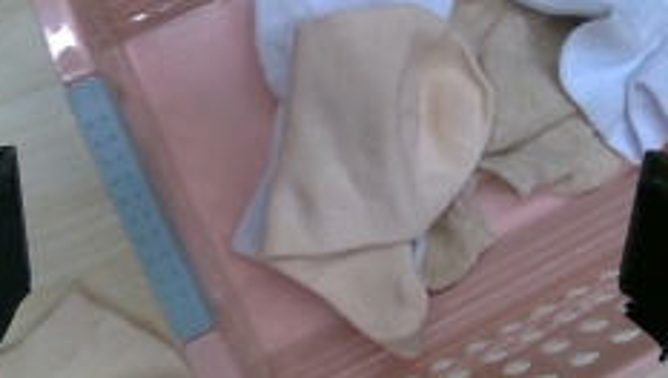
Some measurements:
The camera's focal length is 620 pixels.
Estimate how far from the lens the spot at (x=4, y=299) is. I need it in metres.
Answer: 0.082 metres.
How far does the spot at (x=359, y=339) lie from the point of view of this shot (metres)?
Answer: 0.260 metres.
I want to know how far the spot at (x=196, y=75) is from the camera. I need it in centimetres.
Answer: 25.5 centimetres.
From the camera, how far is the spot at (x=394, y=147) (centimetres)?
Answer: 21.8 centimetres.
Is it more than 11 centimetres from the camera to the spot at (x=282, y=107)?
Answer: Yes.
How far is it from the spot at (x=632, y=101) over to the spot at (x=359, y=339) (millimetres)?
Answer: 147 millimetres.
